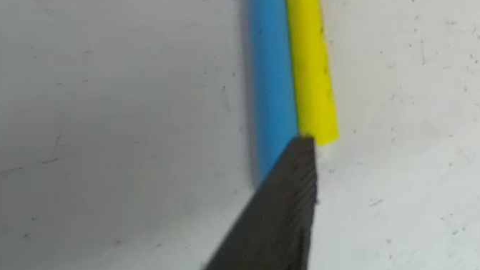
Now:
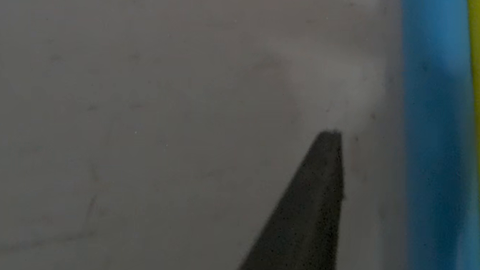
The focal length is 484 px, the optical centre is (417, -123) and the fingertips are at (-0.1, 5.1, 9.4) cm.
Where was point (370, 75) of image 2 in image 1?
[231, 51]
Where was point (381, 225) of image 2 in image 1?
[240, 137]
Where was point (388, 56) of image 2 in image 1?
[242, 39]
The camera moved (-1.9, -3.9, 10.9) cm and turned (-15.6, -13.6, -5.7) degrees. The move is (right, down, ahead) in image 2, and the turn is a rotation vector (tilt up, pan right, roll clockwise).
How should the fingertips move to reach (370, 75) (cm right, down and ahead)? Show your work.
Same point in image 1: (231, 51)
Lens distortion: small
Without the rotation = (231, 51) rotated by (15.6, 13.6, 5.7) degrees = (352, -105)
Shift in y = -105 − 75 = -180 px
Pixels from centre = -105 − (-123) = 18 px
Depth = (focal length × move down − pixels from centre × move ahead) ÷ shift = (484 × (-3.9) − 18 × 10.9) ÷ (-180) = (-1887.6 − 196.2) ÷ (-180) = -2083.8 ÷ (-180) = 11.6 cm
Right of the camera ≈ -1.1 cm
Down from the camera ≈ 4.4 cm
Offset = (right, down, depth) − fingertips = (-1.1, 4.4, 11.6) − (-0.1, 5.1, 9.4) = (-1.0, -0.7, 2.2) cm
Is that point where the fingertips would close? no
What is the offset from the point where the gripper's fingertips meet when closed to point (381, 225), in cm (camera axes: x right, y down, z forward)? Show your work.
Same point in image 1: (240, 137)
Lens distortion: small
Without the rotation = (240, 137) rotated by (15.6, 13.6, 5.7) degrees = (357, -34)
Shift in y = -34 − 225 = -259 px
Pixels from centre = -34 − (-123) = 89 px
Depth = (focal length × move down − pixels from centre × move ahead) ÷ shift = (484 × (-3.9) − 89 × 10.9) ÷ (-259) = (-1887.6 − 970.1) ÷ (-259) = -2857.7 ÷ (-259) = 11.0 cm
Right of the camera ≈ -0.8 cm
Down from the camera ≈ 7.4 cm
Offset = (right, down, depth) − fingertips = (-0.8, 7.4, 11.0) − (-0.1, 5.1, 9.4) = (-0.7, 2.3, 1.6) cm
Is that point where the fingertips would close? no
